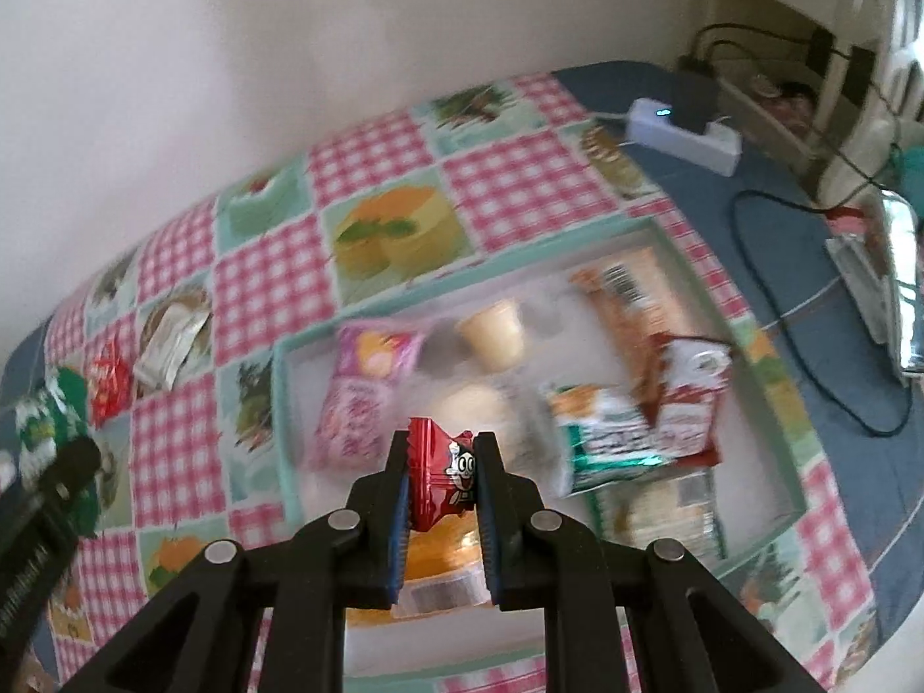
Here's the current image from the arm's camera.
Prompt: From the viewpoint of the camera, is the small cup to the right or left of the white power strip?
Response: Left.

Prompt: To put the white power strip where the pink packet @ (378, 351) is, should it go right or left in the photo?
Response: Left.

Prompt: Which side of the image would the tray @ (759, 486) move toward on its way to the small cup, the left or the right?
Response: Left.

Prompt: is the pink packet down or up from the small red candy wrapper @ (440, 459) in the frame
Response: Up.

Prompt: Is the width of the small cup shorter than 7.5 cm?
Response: Yep.

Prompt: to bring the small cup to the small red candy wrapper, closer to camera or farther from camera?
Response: Closer.

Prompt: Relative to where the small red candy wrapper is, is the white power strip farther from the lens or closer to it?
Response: Farther.

